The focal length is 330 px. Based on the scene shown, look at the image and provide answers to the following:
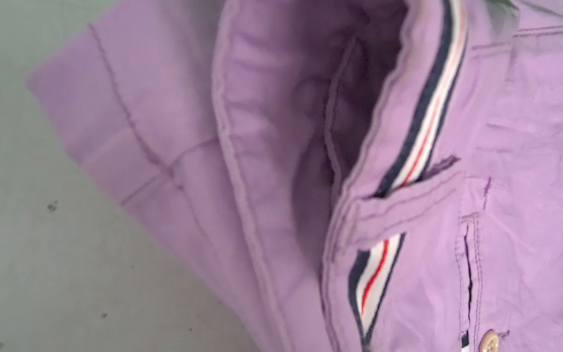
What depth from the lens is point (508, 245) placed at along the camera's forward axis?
147 millimetres

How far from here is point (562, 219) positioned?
16.2 centimetres

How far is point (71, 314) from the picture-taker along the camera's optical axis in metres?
0.105

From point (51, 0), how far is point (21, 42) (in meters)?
0.013

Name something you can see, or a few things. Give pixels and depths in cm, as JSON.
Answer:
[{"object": "lilac pants", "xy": [533, 188], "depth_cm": 14.9}]

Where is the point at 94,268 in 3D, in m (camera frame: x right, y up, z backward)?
(-0.055, -0.026, -0.107)

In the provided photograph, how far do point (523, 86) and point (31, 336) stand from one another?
19.7 cm

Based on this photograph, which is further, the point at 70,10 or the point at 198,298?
the point at 198,298

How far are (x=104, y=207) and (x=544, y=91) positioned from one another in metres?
0.184

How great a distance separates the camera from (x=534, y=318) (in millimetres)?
163

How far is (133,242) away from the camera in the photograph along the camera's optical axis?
0.111m

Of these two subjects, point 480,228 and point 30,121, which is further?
point 480,228

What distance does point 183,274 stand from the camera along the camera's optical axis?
0.118 m

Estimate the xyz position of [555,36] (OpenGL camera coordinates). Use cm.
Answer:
(12.5, 5.9, -13.7)

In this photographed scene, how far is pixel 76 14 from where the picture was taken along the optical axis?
0.326 feet

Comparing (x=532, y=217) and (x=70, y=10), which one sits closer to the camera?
(x=70, y=10)

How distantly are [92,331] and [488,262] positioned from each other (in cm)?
15.7

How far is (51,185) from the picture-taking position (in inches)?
3.97
